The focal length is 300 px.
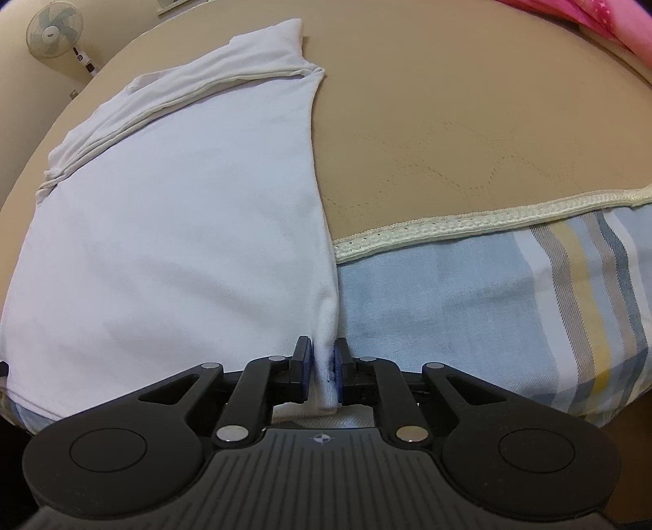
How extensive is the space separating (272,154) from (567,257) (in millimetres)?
236

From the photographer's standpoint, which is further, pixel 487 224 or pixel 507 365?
pixel 487 224

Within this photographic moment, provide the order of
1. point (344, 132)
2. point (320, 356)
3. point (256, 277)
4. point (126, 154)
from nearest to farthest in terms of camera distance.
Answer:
1. point (320, 356)
2. point (256, 277)
3. point (344, 132)
4. point (126, 154)

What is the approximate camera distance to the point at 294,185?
215 mm

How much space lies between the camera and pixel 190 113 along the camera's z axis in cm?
29.5

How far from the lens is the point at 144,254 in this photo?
0.642 ft

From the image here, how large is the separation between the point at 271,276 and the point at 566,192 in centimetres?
23.4

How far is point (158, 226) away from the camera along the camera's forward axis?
0.736ft

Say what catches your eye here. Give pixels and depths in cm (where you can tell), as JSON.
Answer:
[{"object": "wall fan", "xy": [55, 30]}, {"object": "mat", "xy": [468, 122], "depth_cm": 23.0}]

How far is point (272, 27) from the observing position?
329 mm

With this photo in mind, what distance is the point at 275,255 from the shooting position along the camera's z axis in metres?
0.19

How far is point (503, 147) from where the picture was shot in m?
0.21

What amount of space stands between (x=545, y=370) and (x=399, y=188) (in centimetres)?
15.3

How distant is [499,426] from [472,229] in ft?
0.50

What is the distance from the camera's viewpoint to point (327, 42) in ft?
1.10

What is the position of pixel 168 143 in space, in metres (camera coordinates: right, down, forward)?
(-0.177, -0.144, 0.275)

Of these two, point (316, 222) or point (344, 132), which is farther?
point (344, 132)

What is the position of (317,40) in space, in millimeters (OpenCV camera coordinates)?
(-21, -338, 345)
